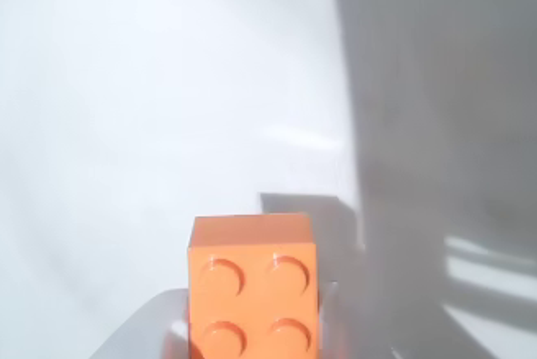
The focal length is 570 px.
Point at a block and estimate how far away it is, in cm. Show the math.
Location: (256, 325)
Endpoints: (189, 333), (316, 333)
Size in the image = 316 - 189 = 127 px
Actual size ≈ 2.0 cm
Distance from the camera = focal length · actual size / size in the image = 570 · 2.0 / 127 = 9.0 cm
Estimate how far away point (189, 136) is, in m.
0.125
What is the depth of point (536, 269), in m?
0.085
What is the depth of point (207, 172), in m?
0.125
